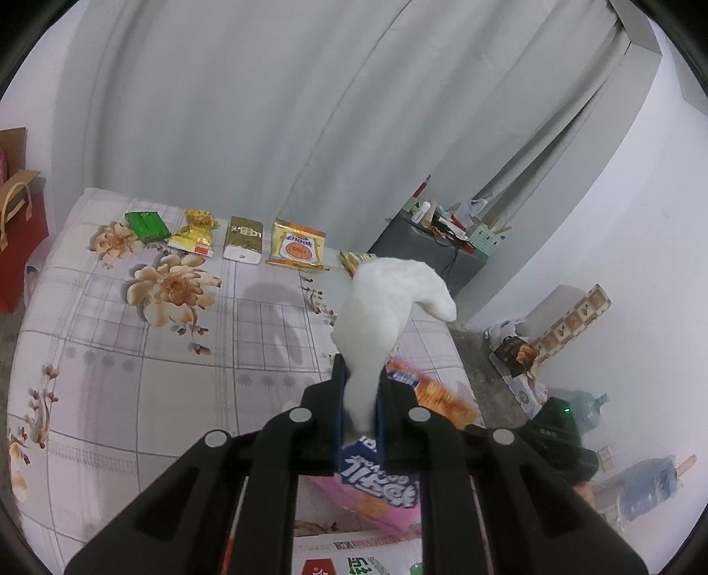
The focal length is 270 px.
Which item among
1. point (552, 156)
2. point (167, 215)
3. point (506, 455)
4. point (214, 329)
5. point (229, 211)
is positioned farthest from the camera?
point (552, 156)

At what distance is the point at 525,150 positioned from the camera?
3.605ft

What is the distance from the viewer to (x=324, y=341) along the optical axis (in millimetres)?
346

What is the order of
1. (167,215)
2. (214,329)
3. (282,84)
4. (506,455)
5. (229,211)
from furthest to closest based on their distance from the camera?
1. (229,211)
2. (282,84)
3. (167,215)
4. (214,329)
5. (506,455)

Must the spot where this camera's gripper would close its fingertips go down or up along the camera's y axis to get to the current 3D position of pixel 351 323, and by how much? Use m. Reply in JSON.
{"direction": "up", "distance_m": 0.024}

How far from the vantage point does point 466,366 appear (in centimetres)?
126.9

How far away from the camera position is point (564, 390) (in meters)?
1.272

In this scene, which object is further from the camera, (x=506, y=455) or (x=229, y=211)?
(x=229, y=211)

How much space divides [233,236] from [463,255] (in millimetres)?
1076

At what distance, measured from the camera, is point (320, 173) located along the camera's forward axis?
35.35 inches

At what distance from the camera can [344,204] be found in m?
1.010

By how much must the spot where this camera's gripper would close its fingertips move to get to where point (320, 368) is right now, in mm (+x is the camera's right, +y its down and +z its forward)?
(-39, 48, 184)

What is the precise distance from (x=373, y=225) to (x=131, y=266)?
96.9cm

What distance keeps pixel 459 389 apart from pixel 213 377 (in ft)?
1.178

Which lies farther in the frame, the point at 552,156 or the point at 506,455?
the point at 552,156

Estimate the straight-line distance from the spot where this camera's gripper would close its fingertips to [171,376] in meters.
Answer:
0.200

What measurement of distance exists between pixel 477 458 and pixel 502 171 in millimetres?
1576

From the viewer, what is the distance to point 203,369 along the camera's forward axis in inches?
9.40

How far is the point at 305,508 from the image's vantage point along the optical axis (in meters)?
0.191

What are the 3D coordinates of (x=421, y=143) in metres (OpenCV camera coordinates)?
(0.256, -0.578, 0.880)

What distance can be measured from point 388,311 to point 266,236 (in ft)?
1.217

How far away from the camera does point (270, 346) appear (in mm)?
300

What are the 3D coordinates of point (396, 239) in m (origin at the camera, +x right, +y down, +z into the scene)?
(0.175, -0.243, 1.092)

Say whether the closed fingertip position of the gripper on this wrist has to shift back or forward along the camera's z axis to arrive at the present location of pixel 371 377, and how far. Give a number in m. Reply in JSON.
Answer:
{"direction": "back", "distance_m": 0.026}

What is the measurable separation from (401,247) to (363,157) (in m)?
0.383

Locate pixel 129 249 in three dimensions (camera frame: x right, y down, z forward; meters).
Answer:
(-0.300, -0.065, 0.269)

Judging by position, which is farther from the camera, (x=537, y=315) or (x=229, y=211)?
(x=537, y=315)
